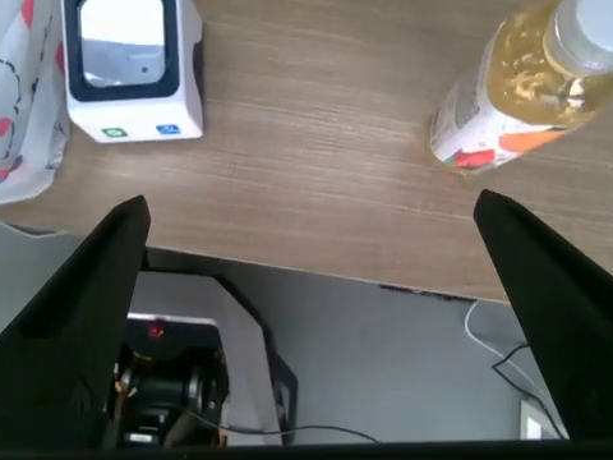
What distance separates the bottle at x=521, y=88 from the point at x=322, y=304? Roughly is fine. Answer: ~86 centimetres
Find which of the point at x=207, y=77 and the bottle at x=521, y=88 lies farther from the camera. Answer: the point at x=207, y=77
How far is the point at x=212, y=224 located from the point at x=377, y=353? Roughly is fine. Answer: ~78 centimetres
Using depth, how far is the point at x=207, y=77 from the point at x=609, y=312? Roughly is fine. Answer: ~33 centimetres
